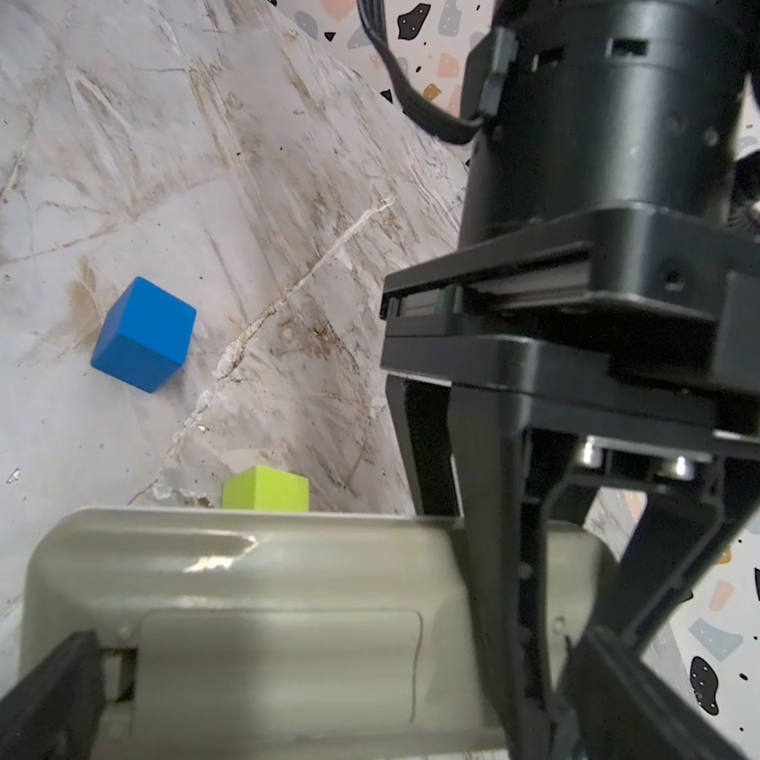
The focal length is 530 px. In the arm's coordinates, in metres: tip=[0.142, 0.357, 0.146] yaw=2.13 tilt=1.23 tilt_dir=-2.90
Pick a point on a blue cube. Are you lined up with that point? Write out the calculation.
Blue cube: at (151, 320)
Spot straight below the gripper: (285, 669)
Offset right in the image ≈ -0.015 m
Offset up in the image ≈ 0.129 m
Image right, in the arm's axes = (cos(yaw), sin(yaw)) = (cos(2.13), sin(2.13)) = (-0.531, 0.848)
Image up, in the arm's axes = (-sin(yaw), cos(yaw)) = (-0.848, -0.531)
Move = offset right · image right + offset up · image up = -0.015 · (-0.531, 0.848) + 0.129 · (-0.848, -0.531) = (-0.101, -0.081) m
Goal = tip + move = (0.142, 0.357) + (-0.101, -0.081) = (0.041, 0.276) m
Distance to move = √((-0.101)² + (-0.081)²) = 0.129 m
Lined up (within 0.02 m)? 0.129 ≥ 0.02, so no
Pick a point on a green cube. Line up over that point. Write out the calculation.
Green cube: at (266, 491)
Spot straight below the gripper: (285, 669)
Offset right in the image ≈ 0.051 m (measured in the arm's xy plane; from this camera angle, the point appears left of the landing spot)
Offset up in the image ≈ 0.078 m
Image right, in the arm's axes = (cos(yaw), sin(yaw)) = (cos(2.13), sin(2.13)) = (-0.531, 0.848)
Image up, in the arm's axes = (-sin(yaw), cos(yaw)) = (-0.848, -0.531)
Move = offset right · image right + offset up · image up = 0.051 · (-0.531, 0.848) + 0.078 · (-0.848, -0.531) = (-0.093, 0.002) m
Goal = tip + move = (0.142, 0.357) + (-0.093, 0.002) = (0.049, 0.359) m
Distance to move = √((-0.093)² + 0.002²) = 0.093 m
Lined up before the move (within 0.02 m)? 0.093 ≥ 0.02, so no
